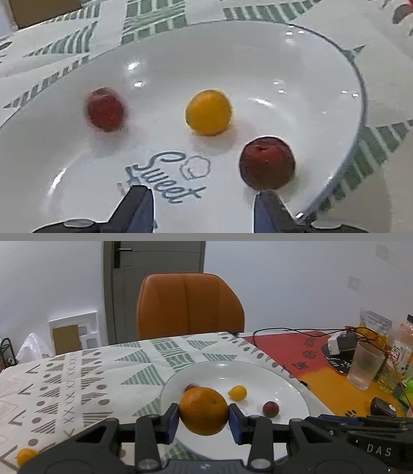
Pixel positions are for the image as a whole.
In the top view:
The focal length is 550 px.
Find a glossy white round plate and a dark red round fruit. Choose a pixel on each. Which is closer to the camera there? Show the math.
Glossy white round plate: at (303, 62), depth ≈ 29.0 cm
Dark red round fruit: at (106, 110), depth ≈ 32.7 cm
Comparison: 29.0 < 32.7
Closer to the camera: glossy white round plate
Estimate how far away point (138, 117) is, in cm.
33.7
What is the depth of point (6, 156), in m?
0.300
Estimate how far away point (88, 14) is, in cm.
55.1
